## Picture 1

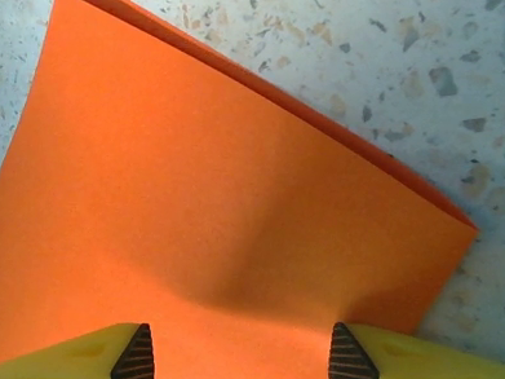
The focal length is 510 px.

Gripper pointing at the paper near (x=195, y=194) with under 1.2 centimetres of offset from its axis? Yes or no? no
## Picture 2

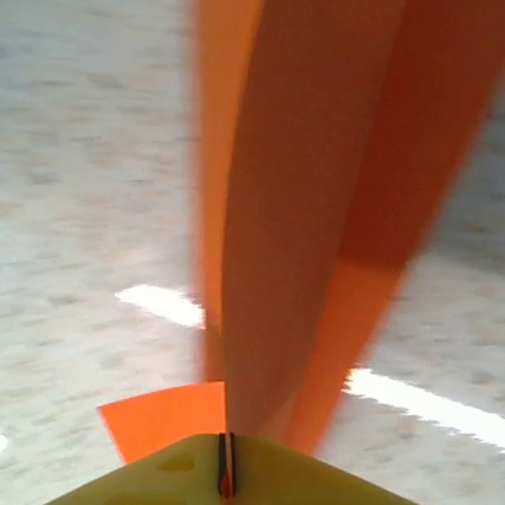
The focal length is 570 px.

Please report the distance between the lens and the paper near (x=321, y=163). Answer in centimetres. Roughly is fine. About 13 centimetres from the camera.
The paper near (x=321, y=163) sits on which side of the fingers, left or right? Easy: right.
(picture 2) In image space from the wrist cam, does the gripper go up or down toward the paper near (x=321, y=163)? Move up in the image.
